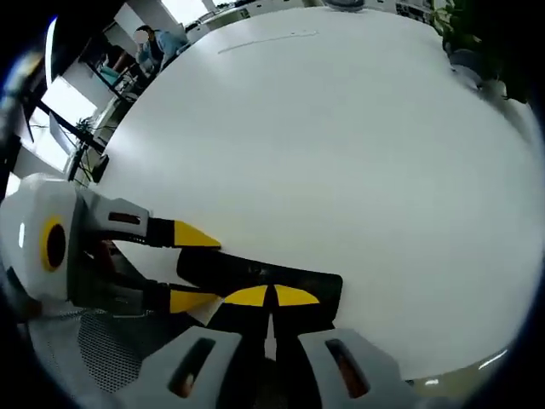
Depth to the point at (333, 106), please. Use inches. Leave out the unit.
7.1
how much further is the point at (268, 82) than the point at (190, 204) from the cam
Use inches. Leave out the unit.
1.5
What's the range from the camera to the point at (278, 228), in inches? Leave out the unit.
6.0
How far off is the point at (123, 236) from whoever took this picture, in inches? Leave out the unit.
4.1
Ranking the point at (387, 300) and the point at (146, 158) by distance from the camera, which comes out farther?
point at (146, 158)
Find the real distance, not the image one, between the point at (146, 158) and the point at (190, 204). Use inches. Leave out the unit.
7.2
